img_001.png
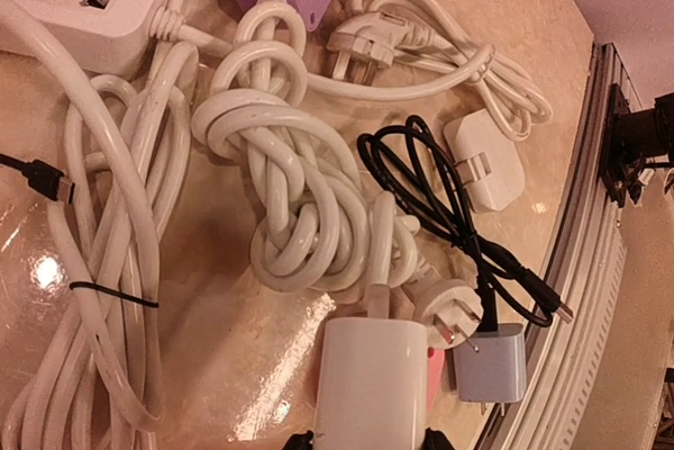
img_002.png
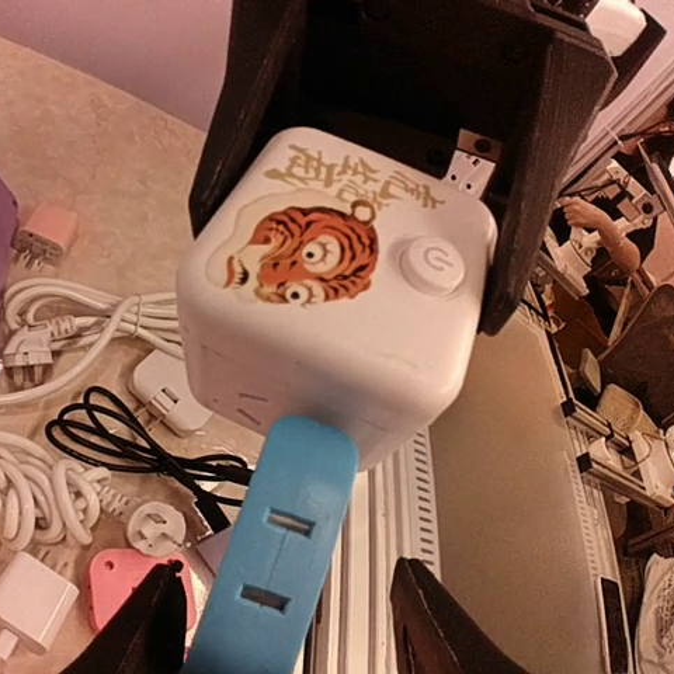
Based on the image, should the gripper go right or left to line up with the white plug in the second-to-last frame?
right
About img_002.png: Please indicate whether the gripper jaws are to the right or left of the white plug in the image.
right
